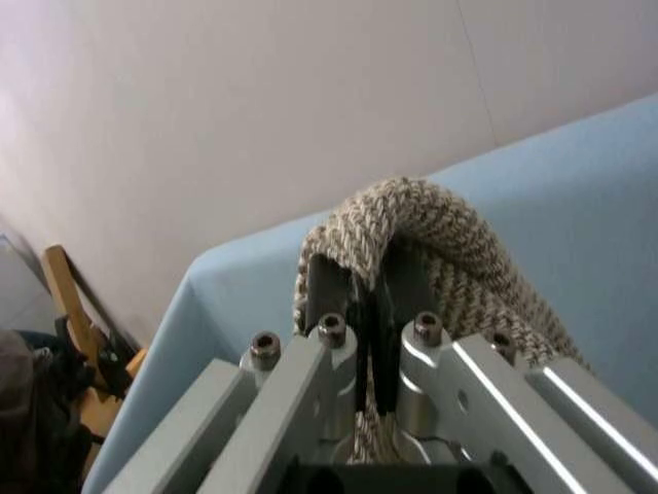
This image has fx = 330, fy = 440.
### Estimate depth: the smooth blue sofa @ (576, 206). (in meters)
It's roughly 0.422 m from the lens.

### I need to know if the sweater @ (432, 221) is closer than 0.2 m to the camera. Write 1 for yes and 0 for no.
1

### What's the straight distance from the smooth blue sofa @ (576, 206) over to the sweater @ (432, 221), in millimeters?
Around 418 mm, point to point.

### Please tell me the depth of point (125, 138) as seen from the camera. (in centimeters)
Roughly 132.1 cm.

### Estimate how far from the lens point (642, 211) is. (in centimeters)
Depth: 38.3 cm.

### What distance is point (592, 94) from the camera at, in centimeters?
It's roughly 47.9 cm from the lens.

